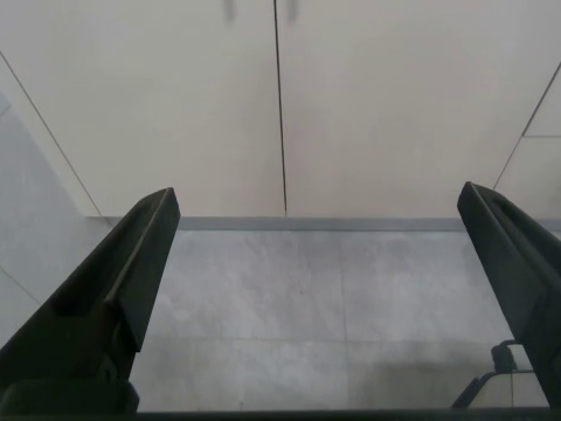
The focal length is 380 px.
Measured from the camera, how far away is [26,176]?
2.161 feet

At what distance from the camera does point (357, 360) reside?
0.711 m

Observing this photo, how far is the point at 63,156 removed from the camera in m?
0.699

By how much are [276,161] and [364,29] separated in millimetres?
272

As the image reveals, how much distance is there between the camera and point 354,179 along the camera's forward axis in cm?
71.3

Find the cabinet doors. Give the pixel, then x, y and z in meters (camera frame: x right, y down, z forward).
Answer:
(153, 105), at (-0.200, -0.167, 0.608)

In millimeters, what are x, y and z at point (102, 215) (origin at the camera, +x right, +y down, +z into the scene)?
(-386, 12, 833)

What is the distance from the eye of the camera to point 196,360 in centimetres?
72.9

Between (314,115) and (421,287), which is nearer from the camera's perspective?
(314,115)

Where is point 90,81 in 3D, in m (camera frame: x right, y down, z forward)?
(-0.286, -0.196, 0.578)

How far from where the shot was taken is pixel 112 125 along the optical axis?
0.642 metres

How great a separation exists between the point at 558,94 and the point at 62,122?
793mm

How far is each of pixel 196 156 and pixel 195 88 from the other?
13.9 centimetres

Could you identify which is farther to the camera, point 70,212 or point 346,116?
point 70,212

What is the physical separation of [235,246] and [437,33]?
2.007ft

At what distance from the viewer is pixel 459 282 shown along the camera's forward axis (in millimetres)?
808

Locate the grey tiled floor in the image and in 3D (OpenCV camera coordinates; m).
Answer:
(317, 305), at (0.081, 0.202, 0.794)

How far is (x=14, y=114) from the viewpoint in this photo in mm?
627

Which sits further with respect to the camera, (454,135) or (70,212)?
(70,212)
